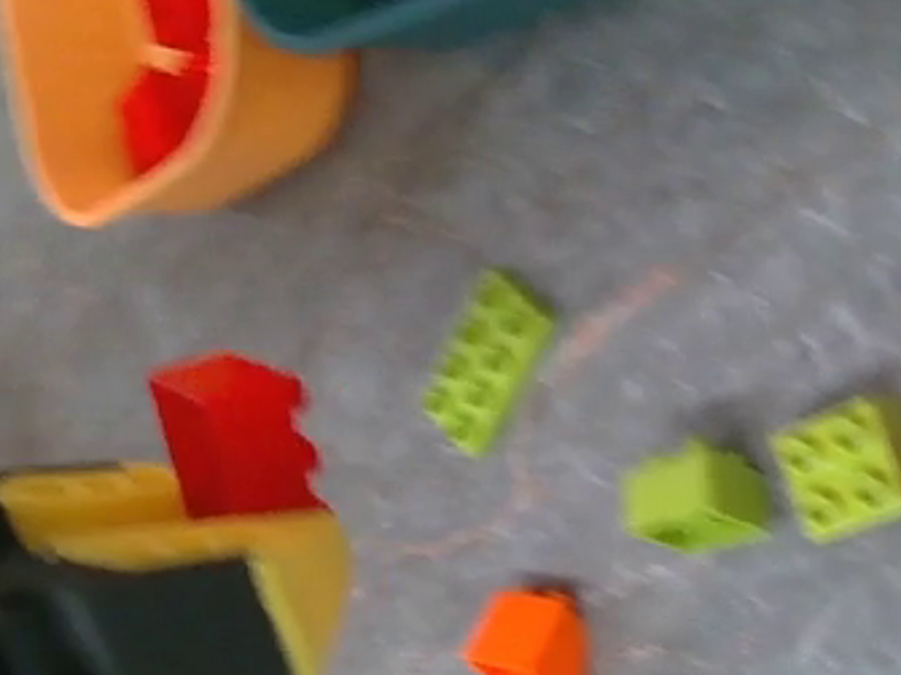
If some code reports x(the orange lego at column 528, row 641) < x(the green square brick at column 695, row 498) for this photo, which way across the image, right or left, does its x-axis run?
right
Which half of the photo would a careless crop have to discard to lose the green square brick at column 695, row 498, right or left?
right
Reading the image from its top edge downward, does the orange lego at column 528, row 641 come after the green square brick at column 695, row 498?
yes
